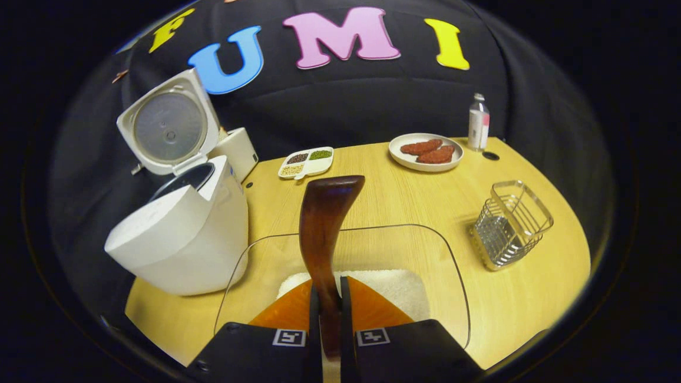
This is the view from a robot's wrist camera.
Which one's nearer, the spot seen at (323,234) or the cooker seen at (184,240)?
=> spot seen at (323,234)
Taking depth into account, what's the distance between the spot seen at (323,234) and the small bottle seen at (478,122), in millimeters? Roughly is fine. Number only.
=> 547
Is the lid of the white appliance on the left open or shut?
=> The lid is open.
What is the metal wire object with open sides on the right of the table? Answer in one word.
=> Basket
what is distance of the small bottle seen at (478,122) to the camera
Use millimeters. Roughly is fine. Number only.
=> 382
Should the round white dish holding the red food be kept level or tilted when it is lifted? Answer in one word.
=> Level
